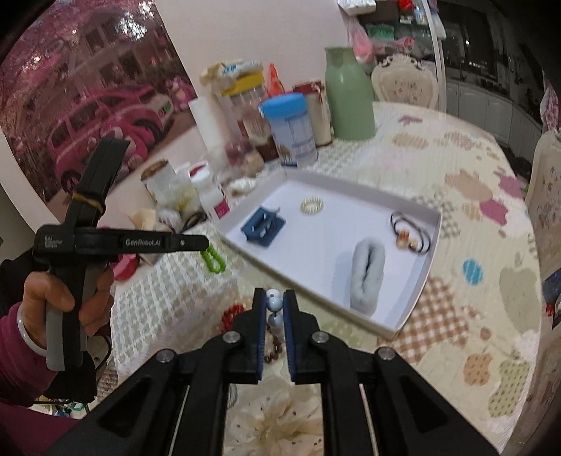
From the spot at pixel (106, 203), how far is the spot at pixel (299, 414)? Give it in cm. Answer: 56.4 centimetres
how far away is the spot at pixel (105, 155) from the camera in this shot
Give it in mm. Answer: 126 millimetres
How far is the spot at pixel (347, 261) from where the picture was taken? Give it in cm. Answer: 28.8 centimetres
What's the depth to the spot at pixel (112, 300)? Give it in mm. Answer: 168 millimetres
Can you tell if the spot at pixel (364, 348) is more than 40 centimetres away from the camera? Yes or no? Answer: no
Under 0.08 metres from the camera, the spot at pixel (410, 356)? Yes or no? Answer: no
